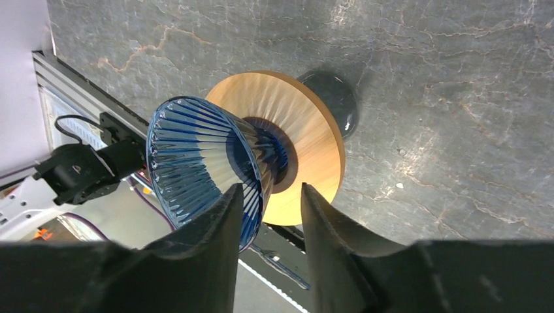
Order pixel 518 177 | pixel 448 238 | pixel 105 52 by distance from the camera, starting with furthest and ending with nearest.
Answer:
pixel 105 52 > pixel 448 238 > pixel 518 177

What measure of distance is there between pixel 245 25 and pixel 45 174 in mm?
347

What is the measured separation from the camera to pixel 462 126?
0.857 feet

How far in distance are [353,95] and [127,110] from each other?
40.1 cm

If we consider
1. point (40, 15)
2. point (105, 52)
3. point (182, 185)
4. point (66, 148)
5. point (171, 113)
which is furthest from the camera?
point (40, 15)

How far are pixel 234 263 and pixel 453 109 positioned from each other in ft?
0.814

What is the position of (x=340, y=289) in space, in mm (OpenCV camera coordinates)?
(15, 30, 64)

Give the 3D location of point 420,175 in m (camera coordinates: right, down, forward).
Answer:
(0.154, 0.019, 0.298)

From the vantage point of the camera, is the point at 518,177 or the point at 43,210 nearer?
the point at 518,177

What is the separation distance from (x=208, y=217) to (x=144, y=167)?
0.469m

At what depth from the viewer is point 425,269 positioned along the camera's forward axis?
34 millimetres

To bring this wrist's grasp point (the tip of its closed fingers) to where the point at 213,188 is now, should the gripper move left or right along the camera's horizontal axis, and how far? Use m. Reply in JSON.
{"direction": "left", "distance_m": 0.042}

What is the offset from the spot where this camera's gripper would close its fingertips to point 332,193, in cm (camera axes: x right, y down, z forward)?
(4.0, 0.7, 3.9)

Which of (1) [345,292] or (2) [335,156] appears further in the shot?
(2) [335,156]

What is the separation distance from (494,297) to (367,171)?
1.006 ft

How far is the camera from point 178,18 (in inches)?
14.37

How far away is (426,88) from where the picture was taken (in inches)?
10.34

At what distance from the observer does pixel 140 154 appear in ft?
1.649

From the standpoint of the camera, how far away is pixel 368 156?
12.50 inches

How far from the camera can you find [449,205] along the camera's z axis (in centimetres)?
29.7

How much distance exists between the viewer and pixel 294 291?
474 mm

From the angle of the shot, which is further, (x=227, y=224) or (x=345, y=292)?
(x=227, y=224)

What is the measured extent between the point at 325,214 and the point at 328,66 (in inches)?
9.16

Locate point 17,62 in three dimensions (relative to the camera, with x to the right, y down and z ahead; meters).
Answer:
(-0.518, -0.189, 0.560)

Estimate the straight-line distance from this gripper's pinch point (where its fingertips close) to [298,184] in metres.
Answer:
0.052

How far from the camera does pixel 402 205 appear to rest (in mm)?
322

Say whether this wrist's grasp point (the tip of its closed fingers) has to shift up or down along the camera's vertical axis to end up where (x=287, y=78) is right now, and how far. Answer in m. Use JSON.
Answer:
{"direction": "up", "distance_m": 0.066}
